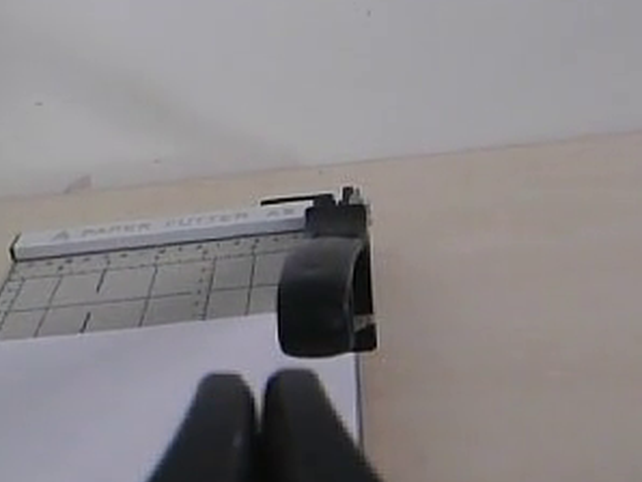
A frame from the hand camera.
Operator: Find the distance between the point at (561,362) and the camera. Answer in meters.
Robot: ~0.485 m
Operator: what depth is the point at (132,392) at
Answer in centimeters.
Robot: ~43.8 cm
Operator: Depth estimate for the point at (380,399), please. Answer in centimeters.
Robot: ~48.0 cm
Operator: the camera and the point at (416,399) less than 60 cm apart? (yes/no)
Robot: yes
